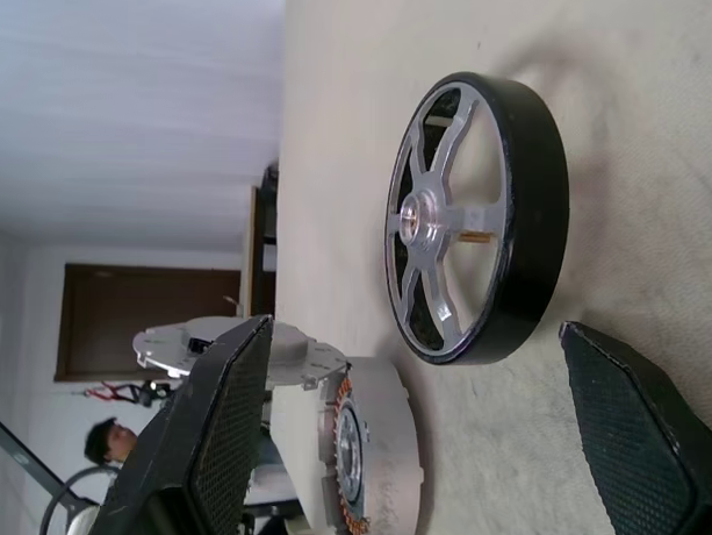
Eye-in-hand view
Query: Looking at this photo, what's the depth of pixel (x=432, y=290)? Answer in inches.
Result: 5.1 inches
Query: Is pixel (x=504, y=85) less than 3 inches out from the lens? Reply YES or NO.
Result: NO
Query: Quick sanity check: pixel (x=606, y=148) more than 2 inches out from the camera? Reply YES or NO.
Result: YES
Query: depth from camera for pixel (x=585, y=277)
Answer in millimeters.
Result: 108 millimeters
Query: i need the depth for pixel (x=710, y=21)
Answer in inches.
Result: 3.3 inches
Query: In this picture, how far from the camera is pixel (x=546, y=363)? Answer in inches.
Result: 4.7 inches
